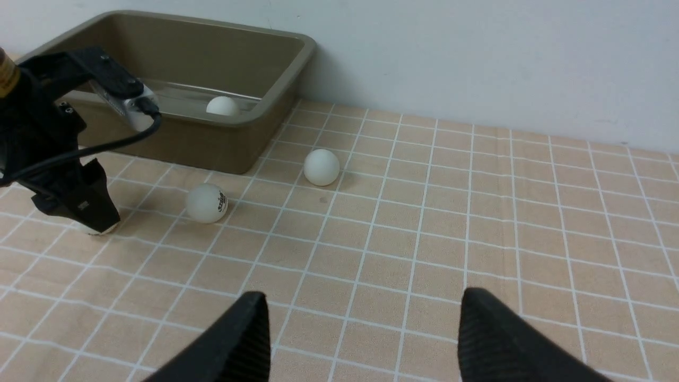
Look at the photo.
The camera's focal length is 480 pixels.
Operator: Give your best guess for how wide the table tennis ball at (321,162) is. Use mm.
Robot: About 39 millimeters.
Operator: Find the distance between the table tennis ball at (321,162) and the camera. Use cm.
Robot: The table tennis ball at (321,162) sits about 51.0 centimeters away.
